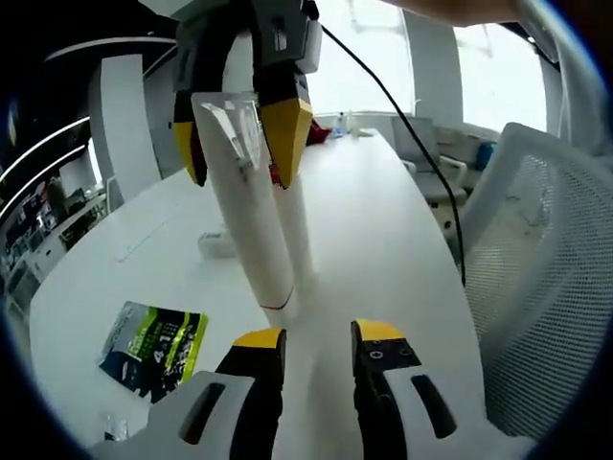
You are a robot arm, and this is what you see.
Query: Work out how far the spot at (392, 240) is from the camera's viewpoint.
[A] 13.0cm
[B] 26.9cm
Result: B
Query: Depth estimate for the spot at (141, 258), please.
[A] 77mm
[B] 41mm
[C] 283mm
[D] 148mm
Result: C
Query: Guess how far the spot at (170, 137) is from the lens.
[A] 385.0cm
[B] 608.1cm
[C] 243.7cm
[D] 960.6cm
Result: C
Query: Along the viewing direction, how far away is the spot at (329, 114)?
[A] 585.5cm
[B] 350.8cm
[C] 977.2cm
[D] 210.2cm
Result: D
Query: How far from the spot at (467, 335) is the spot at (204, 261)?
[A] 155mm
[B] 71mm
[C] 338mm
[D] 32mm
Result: C
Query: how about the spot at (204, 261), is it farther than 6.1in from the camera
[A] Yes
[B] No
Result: A
